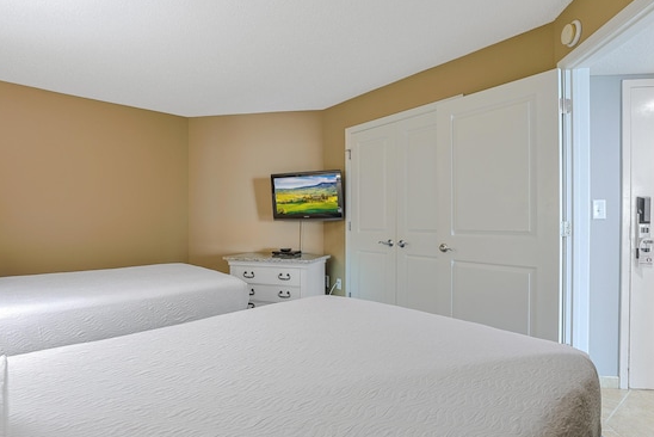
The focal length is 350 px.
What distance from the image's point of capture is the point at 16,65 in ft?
8.65

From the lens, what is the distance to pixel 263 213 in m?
4.19

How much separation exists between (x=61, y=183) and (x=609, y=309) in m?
4.64

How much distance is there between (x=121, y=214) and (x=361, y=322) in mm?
3254

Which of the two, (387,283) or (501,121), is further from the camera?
(387,283)

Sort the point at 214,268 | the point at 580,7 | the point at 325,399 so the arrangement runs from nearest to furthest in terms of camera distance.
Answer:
1. the point at 325,399
2. the point at 580,7
3. the point at 214,268

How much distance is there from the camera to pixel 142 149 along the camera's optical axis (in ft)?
12.5

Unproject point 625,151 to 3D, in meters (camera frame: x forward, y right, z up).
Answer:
(2.51, 2.04, 0.46)

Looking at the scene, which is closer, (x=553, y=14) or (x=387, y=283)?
(x=553, y=14)

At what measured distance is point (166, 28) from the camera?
7.25ft

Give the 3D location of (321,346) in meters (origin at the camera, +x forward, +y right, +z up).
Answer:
(1.18, -0.02, -0.43)

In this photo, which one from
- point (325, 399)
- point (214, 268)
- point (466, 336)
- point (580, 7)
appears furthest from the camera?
point (214, 268)

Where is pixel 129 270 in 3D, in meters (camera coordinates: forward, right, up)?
(3.07, -1.77, -0.46)

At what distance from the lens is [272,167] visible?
4183 millimetres

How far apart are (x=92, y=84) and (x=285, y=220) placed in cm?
224

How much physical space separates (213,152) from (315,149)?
1.26m

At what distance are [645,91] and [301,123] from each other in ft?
9.79

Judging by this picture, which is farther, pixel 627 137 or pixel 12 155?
pixel 12 155

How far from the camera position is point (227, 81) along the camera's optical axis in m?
3.16

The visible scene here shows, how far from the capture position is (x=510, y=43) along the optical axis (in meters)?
2.53

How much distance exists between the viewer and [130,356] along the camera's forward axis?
1075 millimetres

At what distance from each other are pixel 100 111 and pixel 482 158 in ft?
11.7

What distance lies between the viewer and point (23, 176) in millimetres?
3045
